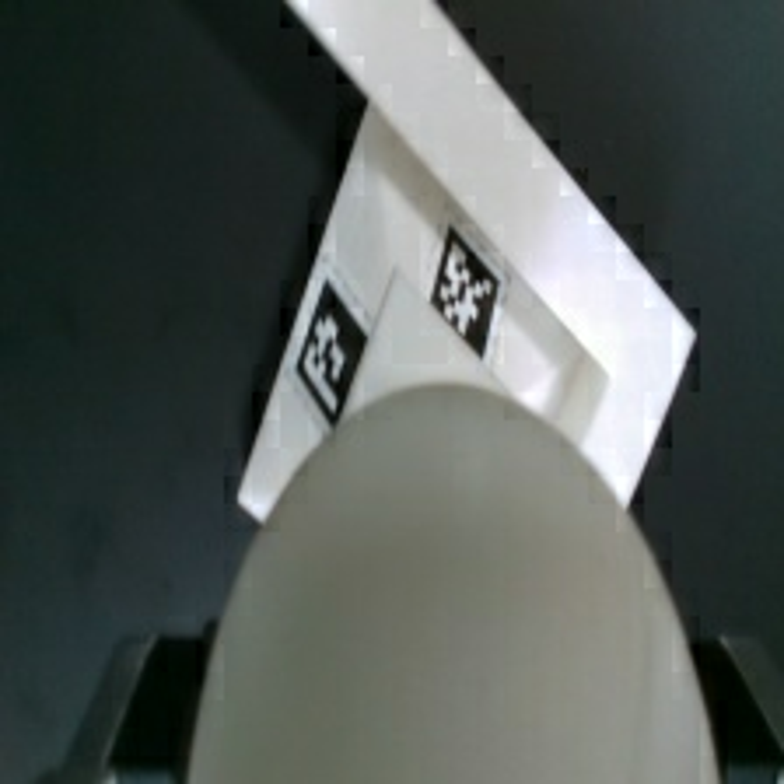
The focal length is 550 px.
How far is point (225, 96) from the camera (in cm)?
17.4
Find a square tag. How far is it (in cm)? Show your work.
Position in the image: (467, 288)
Endpoints: (434, 284), (495, 299)
Span in the image = √((495 - 434)² + (299 - 284)²) = 63 px
True span ≈ 2.1 cm
Distance from the camera = focal length · true span / span in the image = 550 · 2.1 / 63 = 18.3 cm
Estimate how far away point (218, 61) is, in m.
0.17
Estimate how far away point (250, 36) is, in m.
0.17
